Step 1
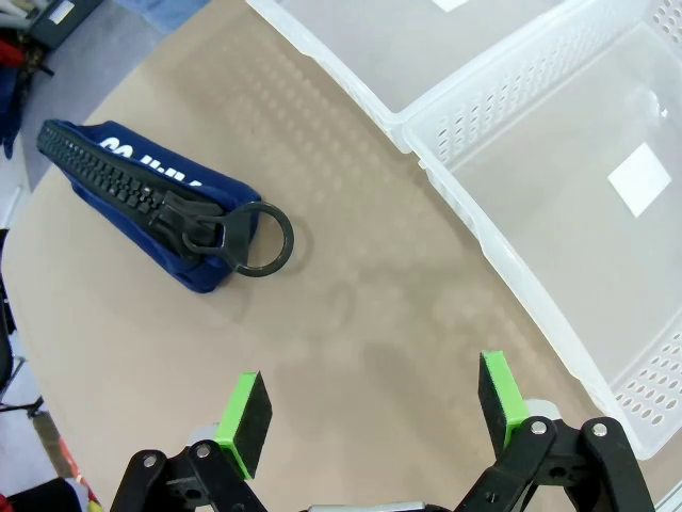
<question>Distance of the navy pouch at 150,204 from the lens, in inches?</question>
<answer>The estimated depth of the navy pouch at 150,204 from the camera is 8.0 inches.</answer>
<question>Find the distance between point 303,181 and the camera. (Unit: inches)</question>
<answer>As far as I can tell, point 303,181 is 10.5 inches from the camera.</answer>
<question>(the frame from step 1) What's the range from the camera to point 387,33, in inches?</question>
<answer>Point 387,33 lies at roughly 10.3 inches from the camera.</answer>
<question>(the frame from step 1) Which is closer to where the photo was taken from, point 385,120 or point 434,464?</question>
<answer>Depth-wise, of point 385,120 and point 434,464, the nearer is point 385,120.</answer>
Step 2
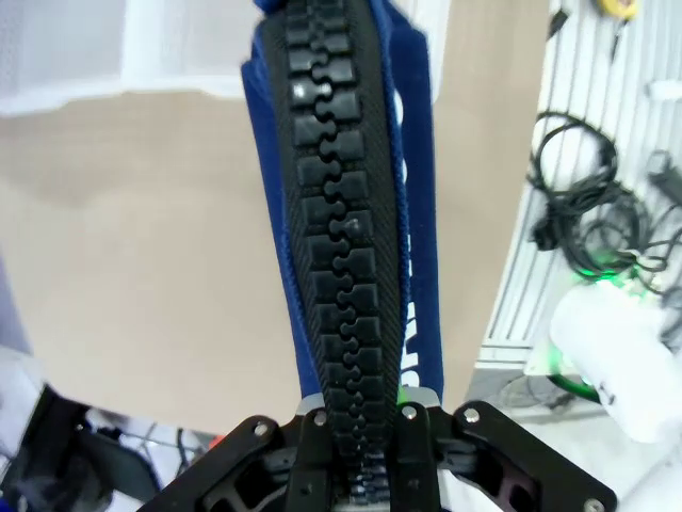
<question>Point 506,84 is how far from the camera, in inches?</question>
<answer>The image puts point 506,84 at a depth of 11.5 inches.</answer>
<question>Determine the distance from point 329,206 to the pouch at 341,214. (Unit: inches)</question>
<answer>The pouch at 341,214 lies at a distance from point 329,206 of about 0.1 inches.</answer>
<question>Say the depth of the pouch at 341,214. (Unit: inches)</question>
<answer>The pouch at 341,214 sits 2.7 inches from the camera.</answer>
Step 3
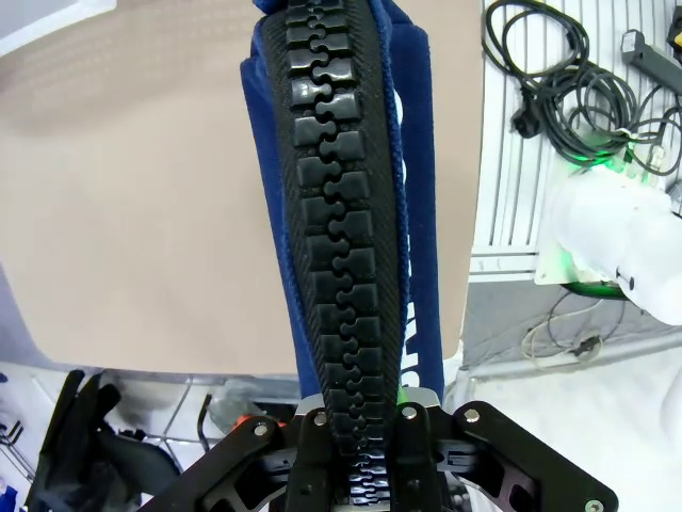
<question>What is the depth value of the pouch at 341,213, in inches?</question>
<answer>In this image, the depth of the pouch at 341,213 is roughly 2.6 inches.</answer>
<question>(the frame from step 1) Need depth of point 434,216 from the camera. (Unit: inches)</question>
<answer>Measured from the camera, point 434,216 is 9.6 inches away.</answer>
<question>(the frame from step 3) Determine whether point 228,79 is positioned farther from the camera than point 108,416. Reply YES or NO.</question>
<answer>NO</answer>
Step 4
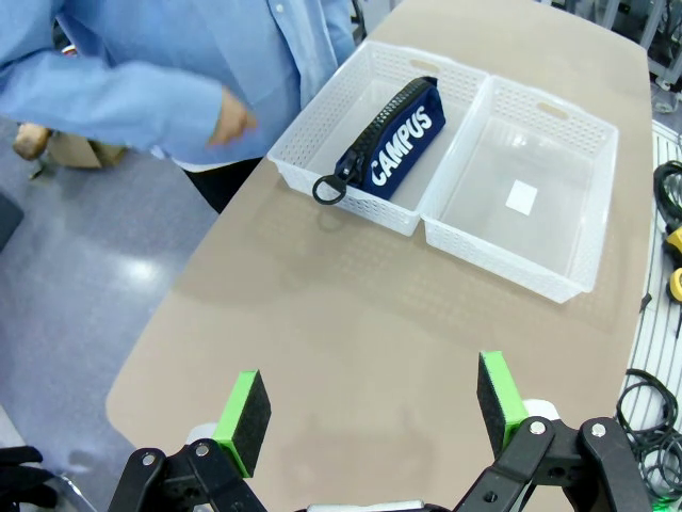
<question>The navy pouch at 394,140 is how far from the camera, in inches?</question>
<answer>From the viewpoint of this photo, the navy pouch at 394,140 is 19.9 inches away.</answer>
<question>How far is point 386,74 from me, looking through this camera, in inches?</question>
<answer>From the viewpoint of this photo, point 386,74 is 24.0 inches away.</answer>
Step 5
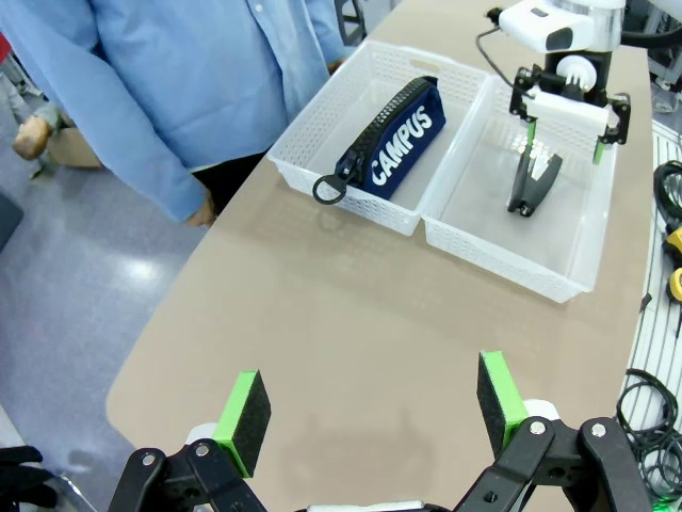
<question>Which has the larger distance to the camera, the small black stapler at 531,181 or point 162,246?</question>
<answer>For the small black stapler at 531,181 versus point 162,246, the deeper object is point 162,246.</answer>
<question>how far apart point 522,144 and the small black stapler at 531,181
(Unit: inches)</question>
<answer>The segment joining point 522,144 and the small black stapler at 531,181 has a length of 3.7 inches.</answer>
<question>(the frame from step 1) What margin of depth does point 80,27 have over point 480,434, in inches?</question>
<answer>Depth-wise, point 80,27 exceeds point 480,434 by 58.7 inches.</answer>
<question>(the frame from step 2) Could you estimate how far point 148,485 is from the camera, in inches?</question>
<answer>Relative to the camera, point 148,485 sits at a depth of 54.8 inches.</answer>
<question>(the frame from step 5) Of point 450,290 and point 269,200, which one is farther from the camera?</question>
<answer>As for point 269,200 and point 450,290, the farther away is point 269,200.</answer>
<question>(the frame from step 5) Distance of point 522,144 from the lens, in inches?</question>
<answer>The z-distance from the camera to point 522,144 is 21.2 inches.</answer>
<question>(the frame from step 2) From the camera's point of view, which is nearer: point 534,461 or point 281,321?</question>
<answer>Checking point 534,461 against point 281,321, the one with less depth is point 534,461.</answer>
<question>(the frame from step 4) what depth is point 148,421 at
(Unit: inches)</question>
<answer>The scene depth at point 148,421 is 17.0 inches.</answer>
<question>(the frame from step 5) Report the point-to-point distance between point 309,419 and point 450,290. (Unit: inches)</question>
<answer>The real-world distance between point 309,419 and point 450,290 is approximately 8.9 inches.</answer>
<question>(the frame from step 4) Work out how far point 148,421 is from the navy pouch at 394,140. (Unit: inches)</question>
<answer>A straight line from point 148,421 to the navy pouch at 394,140 would be 19.7 inches long.</answer>
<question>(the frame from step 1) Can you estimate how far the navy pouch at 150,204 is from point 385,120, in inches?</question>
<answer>The estimated distance from the navy pouch at 150,204 to point 385,120 is 5.4 inches.</answer>
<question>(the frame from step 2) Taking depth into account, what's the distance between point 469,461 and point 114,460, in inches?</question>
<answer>The 3D distance between point 469,461 and point 114,460 comes to 72.1 inches.</answer>
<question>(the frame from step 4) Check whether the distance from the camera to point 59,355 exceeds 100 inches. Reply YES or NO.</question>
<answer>NO</answer>
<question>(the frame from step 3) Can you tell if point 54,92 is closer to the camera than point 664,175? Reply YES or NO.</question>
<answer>YES</answer>
